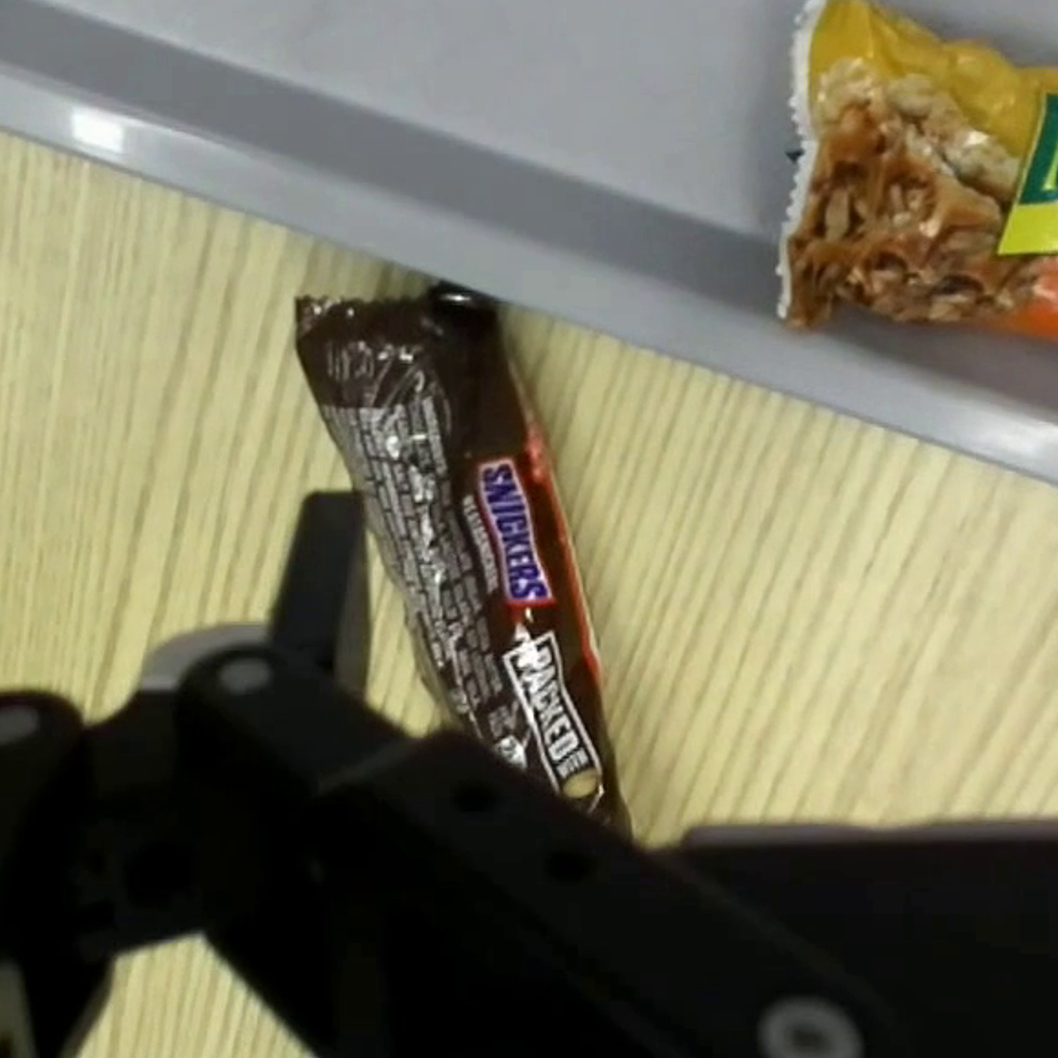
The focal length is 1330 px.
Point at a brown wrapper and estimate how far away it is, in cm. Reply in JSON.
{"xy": [435, 432], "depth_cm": 22.7}
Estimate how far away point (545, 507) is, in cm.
24.5
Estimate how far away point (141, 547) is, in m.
0.277
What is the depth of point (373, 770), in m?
0.094
